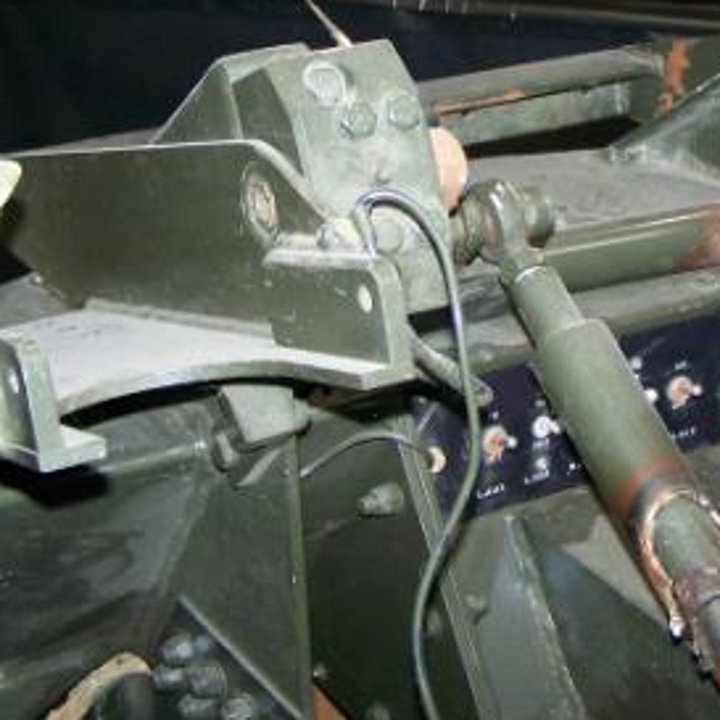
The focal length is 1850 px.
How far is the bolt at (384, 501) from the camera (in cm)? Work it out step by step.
Edges: (357, 502), (406, 502)
Real size ≈ 3.4 cm
Size in pixels = 406 - 357 = 49 px
Distance from the camera = focal length · real size / size in pixels = 1850 · 3.4 / 49 = 128.4 cm
